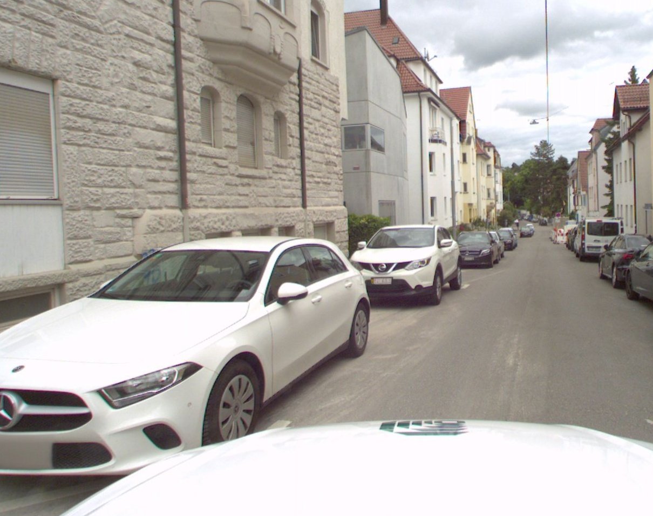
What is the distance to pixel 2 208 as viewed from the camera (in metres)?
6.67

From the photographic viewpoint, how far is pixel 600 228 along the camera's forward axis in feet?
70.7

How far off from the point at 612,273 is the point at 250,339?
11.9 metres

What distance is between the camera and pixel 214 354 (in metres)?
3.53

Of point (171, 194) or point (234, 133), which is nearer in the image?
point (171, 194)

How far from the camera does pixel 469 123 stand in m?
56.6

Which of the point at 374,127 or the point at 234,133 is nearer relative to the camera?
the point at 234,133

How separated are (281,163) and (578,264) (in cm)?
1420

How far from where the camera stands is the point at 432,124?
123 feet

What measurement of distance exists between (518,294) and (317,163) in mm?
6488

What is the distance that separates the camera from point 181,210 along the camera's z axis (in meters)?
9.34

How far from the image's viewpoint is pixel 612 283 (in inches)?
508

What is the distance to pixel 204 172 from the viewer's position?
9.88 m

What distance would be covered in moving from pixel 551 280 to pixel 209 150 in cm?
948

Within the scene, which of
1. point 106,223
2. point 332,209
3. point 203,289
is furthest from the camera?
point 332,209

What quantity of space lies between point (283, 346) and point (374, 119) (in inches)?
790

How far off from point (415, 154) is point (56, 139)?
99.3 feet

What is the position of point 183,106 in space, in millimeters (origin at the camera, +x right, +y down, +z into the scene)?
(-2343, -2528, 9195)

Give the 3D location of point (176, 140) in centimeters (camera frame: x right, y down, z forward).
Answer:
(-244, -196, 921)

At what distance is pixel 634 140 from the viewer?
91.6ft

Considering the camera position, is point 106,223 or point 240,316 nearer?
point 240,316

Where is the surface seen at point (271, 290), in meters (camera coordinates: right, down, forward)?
(-0.41, 0.25, 4.42)

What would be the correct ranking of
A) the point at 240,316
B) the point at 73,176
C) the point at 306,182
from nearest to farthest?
1. the point at 240,316
2. the point at 73,176
3. the point at 306,182
